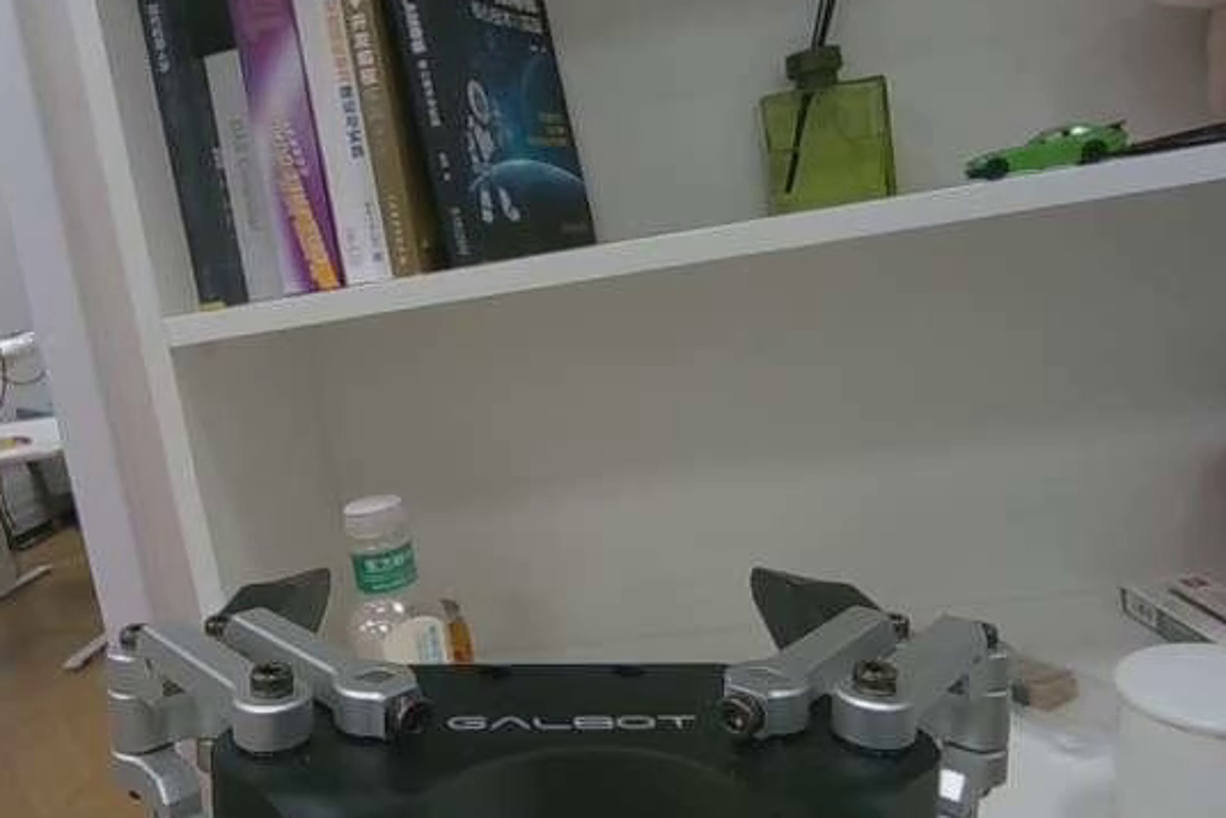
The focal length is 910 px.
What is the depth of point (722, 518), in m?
0.771
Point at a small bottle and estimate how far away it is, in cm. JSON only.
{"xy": [404, 628], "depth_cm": 58.4}
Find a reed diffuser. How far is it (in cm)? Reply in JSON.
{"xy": [826, 127], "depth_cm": 67.7}
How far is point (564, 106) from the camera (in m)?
0.715
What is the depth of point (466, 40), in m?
0.601
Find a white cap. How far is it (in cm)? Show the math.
Pixel: (372, 516)
Edges: (344, 517), (406, 517)
Size in pixels = 406 - 344 = 62 px
Physical size ≈ 4.0 cm
Distance from the camera = focal length × physical size / size in pixels = 910 × 4.0 / 62 = 58.7 cm
